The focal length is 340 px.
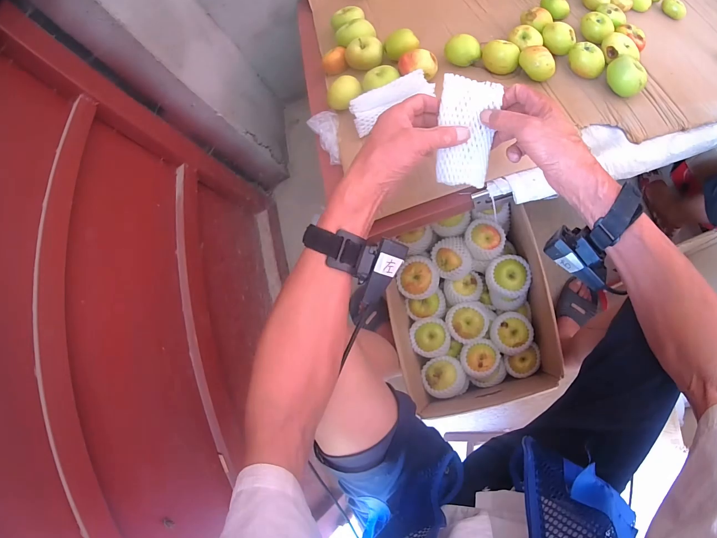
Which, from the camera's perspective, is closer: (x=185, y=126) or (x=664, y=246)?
(x=664, y=246)

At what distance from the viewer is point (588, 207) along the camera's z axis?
0.257 meters

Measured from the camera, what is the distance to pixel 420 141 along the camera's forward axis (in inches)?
12.10

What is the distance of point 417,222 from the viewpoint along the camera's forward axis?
45.5 cm

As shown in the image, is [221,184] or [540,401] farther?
[221,184]

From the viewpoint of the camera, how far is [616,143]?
14.51 inches

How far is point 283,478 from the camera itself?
24.1 centimetres

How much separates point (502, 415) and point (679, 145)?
0.697 metres

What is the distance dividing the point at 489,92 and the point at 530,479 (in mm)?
418

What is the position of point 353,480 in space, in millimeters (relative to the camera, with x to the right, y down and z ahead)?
(-18, 269, 380)

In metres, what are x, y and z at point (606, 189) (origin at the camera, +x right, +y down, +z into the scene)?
(0.212, -0.075, 0.236)

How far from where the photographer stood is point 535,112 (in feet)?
0.933

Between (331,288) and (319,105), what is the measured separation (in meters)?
0.421

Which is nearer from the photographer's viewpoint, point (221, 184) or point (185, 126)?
point (185, 126)

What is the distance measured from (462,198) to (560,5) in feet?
1.517

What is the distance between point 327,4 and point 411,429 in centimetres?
89.6

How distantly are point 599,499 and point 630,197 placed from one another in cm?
30.2

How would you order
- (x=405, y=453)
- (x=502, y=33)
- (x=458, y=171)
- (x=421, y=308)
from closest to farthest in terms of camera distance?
(x=458, y=171) → (x=405, y=453) → (x=502, y=33) → (x=421, y=308)

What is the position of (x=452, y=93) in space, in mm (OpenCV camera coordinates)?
(91, -190, 321)

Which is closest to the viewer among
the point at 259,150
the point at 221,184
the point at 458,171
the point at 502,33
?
the point at 458,171

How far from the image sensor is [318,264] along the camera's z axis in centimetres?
31.0

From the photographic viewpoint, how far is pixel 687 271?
0.638ft

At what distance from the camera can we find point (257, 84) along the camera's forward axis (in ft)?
3.100
